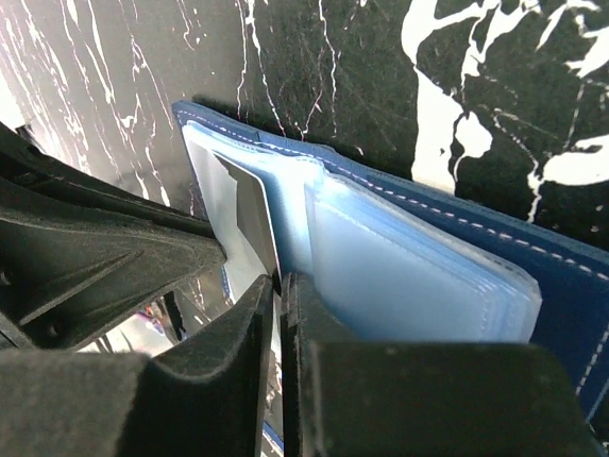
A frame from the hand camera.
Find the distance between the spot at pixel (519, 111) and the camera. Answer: Roughly 7.3cm.
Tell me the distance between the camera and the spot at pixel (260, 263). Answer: About 15.5cm.
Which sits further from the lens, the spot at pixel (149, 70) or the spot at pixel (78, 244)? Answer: The spot at pixel (149, 70) is further.
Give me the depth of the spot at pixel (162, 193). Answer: 23.9cm from the camera.
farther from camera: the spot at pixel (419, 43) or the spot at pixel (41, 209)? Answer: Probably the spot at pixel (41, 209).
